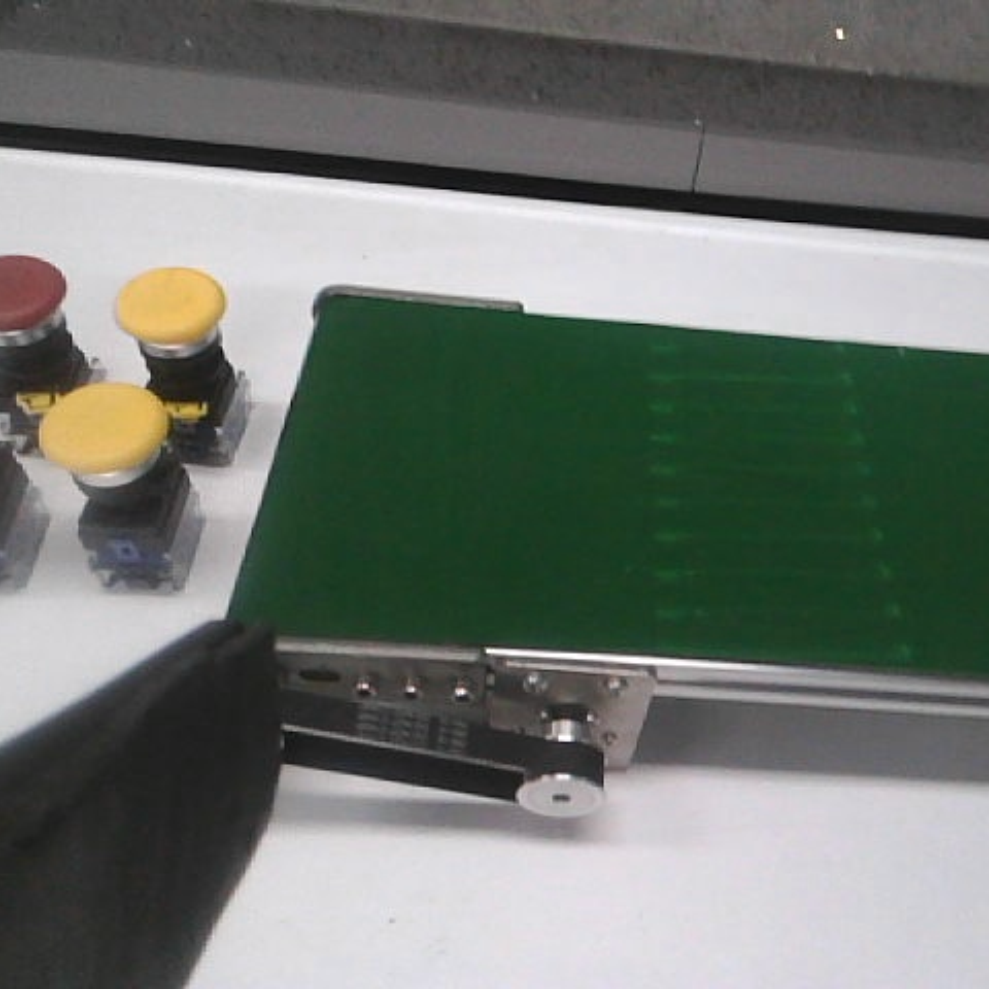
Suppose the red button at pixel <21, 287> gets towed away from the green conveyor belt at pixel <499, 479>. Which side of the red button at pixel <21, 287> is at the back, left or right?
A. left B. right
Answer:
B
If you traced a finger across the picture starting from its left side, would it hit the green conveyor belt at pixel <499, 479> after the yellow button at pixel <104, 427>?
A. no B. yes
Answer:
B
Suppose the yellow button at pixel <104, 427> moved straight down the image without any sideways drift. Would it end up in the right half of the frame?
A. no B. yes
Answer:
A
